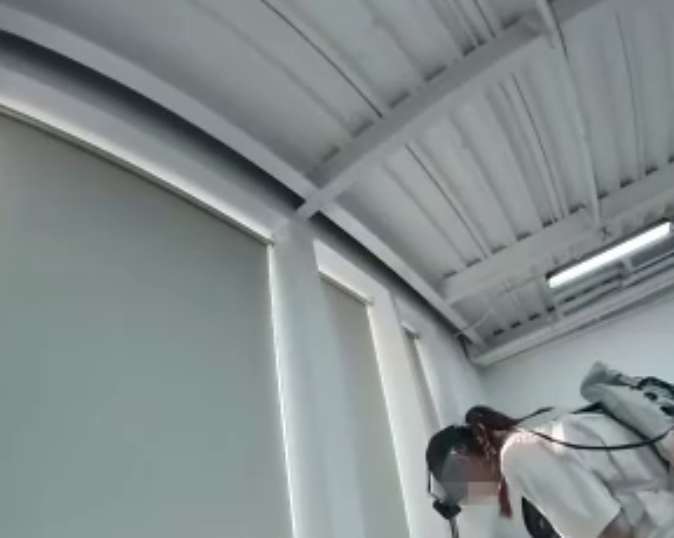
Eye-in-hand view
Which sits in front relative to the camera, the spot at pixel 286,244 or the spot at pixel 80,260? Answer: That's the spot at pixel 80,260.
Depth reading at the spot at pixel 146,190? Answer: I'd say 1.51 m.
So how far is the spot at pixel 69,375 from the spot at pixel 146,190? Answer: I'd say 0.97 m.
